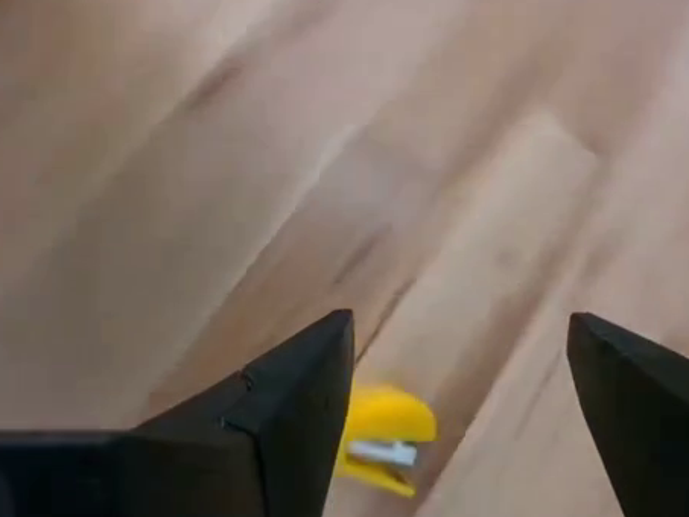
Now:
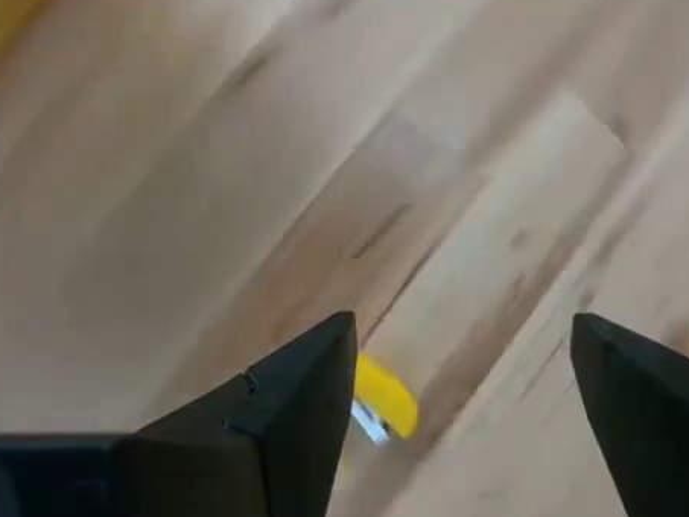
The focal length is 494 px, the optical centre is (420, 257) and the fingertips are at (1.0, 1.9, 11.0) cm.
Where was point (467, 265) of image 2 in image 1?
[456, 282]
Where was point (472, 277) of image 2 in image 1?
[461, 295]
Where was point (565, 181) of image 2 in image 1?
[548, 197]
